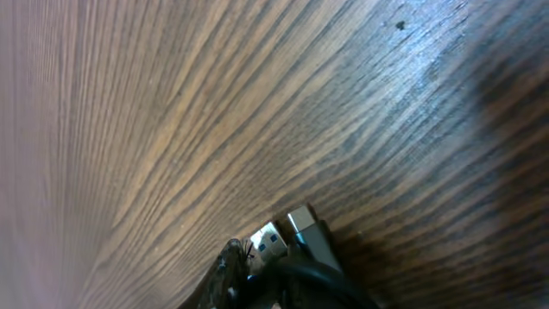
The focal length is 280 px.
**how far apart pixel (33, 96) and pixel (44, 85)
Answer in cm.**
4.2cm

**Which one is more distant from the lens: pixel (44, 85) or pixel (92, 147)?**
pixel (44, 85)

**Estimate the real-world distance between pixel (371, 238) and pixel (63, 19). Answer in cm.**
23.1cm

**From the camera, how far is pixel (371, 238)? Answer in cm.**
9.0cm

**How far do you reckon pixel (329, 164) is from pixel (92, 147)? Answer in cm.**
18.8cm

**At what distance from the camera does pixel (33, 96) appear? Answer in cm.**
26.1cm

**How far off is pixel (63, 19) from whoever took this picture? Answer in cm.**
18.5cm

